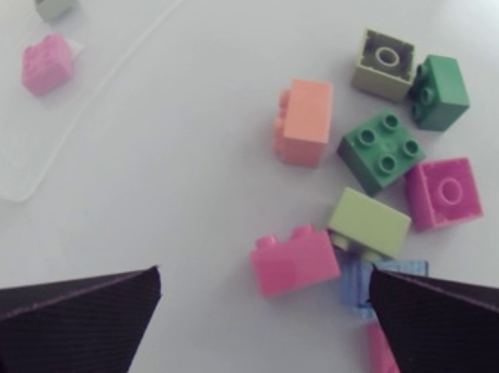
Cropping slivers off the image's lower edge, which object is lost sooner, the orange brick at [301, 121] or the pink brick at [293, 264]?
the pink brick

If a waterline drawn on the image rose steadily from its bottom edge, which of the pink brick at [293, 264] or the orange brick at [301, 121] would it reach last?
the orange brick

